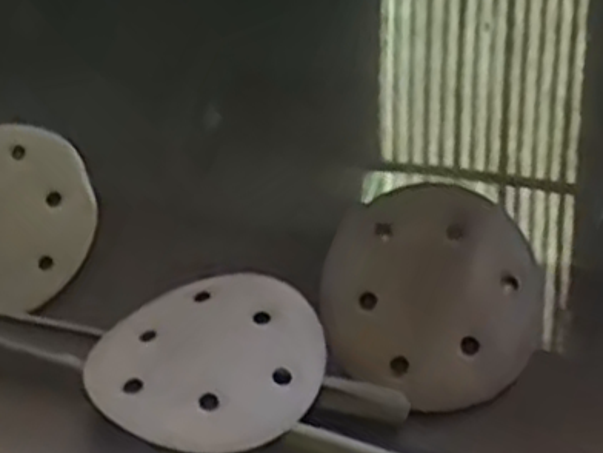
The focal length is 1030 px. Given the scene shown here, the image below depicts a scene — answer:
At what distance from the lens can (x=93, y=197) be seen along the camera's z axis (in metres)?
0.601

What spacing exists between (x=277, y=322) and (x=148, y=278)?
0.091 metres

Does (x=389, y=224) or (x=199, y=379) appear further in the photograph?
(x=389, y=224)

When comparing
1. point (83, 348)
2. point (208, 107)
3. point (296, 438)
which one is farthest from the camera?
point (208, 107)

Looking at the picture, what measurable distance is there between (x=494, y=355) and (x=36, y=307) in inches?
10.27

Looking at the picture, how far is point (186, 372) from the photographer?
517mm

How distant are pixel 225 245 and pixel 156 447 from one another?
15.2 cm

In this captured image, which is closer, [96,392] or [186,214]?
[96,392]

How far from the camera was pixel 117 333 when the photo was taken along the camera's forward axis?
0.556 m

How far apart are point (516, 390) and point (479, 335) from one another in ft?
0.116

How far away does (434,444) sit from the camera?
1.746 feet

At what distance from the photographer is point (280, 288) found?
1.844 ft

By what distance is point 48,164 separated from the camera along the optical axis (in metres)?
0.614

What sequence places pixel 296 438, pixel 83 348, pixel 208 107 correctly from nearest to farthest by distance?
pixel 296 438 < pixel 83 348 < pixel 208 107

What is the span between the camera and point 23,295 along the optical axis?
593 millimetres

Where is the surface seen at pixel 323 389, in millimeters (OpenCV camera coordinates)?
(12, 85, 542)

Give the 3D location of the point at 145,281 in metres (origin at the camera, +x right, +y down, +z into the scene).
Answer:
(-0.090, 0.031, 0.595)

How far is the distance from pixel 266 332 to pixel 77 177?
0.155 m

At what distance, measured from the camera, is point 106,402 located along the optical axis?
1.664ft

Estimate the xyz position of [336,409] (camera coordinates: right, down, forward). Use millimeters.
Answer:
(18, 95, 538)

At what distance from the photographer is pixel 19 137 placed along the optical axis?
62.4cm

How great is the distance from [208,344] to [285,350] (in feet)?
0.131

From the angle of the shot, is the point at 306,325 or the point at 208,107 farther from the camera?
the point at 208,107
